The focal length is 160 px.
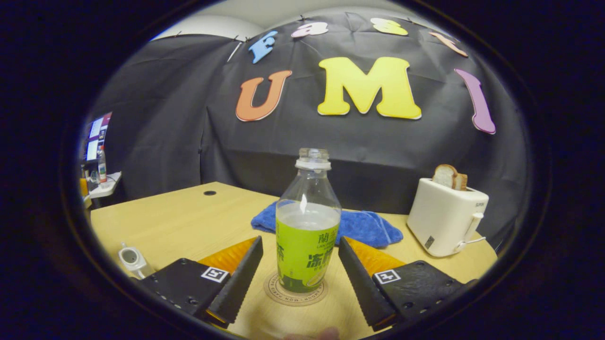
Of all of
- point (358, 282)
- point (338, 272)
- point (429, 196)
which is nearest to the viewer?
point (358, 282)

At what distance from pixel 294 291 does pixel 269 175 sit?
536 millimetres

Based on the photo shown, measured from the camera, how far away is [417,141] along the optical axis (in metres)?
0.372

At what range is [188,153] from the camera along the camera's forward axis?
675 millimetres

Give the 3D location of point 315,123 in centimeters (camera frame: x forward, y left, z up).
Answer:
(51.0, -5.3, 24.4)

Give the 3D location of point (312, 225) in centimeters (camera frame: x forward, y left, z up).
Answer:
(11.9, -1.0, -3.6)

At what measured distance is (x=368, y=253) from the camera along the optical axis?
0.110m

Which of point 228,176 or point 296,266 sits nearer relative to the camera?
point 296,266

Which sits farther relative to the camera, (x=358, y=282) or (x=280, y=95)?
(x=280, y=95)

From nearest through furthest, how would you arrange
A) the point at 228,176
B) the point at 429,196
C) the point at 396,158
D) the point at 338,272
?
the point at 338,272, the point at 429,196, the point at 396,158, the point at 228,176

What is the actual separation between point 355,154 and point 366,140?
0.062 meters

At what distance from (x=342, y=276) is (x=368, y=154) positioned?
41.0 cm

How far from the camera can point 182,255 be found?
0.182 m

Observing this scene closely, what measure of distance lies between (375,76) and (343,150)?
1.124 ft

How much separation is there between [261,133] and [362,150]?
399mm

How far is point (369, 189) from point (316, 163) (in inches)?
16.61

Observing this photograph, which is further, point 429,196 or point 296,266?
point 429,196

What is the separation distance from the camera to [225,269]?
0.081 meters

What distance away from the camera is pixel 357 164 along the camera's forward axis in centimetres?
48.0

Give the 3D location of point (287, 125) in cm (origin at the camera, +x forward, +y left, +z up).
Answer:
(54.9, 4.8, 25.3)

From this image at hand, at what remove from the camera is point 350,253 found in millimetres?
115

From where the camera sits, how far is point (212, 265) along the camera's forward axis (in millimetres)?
83

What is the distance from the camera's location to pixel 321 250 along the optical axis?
0.126 meters
